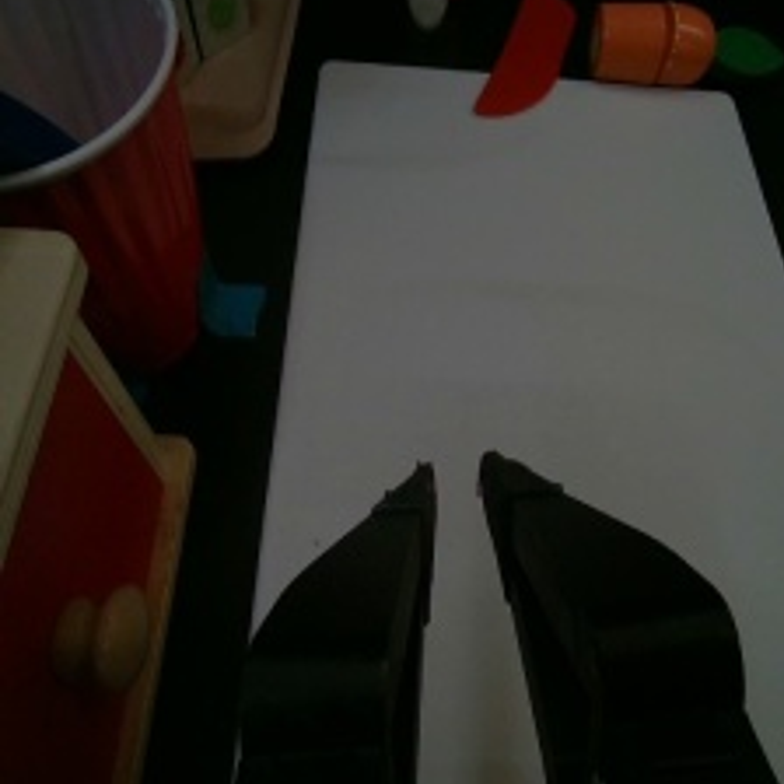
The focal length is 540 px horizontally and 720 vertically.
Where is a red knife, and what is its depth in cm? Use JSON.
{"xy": [530, 33], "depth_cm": 33.1}
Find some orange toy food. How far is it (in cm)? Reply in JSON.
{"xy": [656, 43], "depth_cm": 30.2}
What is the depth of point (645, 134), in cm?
30.5
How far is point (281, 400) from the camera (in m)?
0.231
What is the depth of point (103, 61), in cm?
20.6
